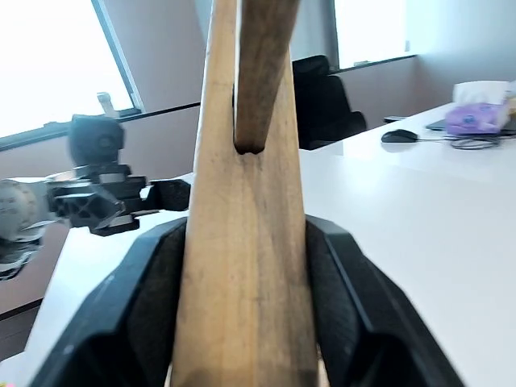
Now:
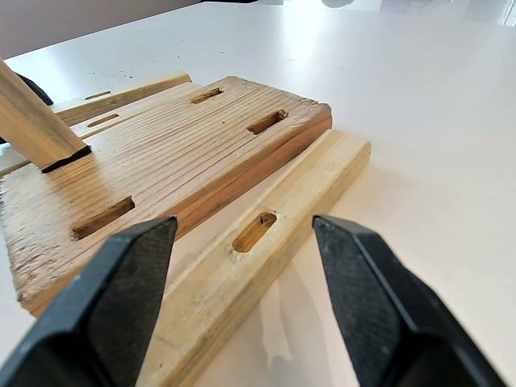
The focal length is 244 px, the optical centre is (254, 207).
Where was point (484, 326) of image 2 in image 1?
out of view
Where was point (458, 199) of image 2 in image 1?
out of view
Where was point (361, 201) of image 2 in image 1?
out of view
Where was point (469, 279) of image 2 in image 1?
out of view
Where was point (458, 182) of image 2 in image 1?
out of view
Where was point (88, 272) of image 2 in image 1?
on the gripper
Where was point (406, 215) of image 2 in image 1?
out of view
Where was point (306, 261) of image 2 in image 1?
out of view
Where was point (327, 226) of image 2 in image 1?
on the gripper
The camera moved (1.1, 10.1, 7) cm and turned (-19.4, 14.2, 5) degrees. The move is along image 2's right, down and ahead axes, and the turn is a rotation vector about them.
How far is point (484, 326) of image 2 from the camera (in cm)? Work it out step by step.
In image 1: out of view, so can't triangulate
Depth by eye ≈ 10.0 cm
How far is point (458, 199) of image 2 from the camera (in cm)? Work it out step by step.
In image 1: out of view, so can't triangulate
Depth by eye ≈ 14.7 cm
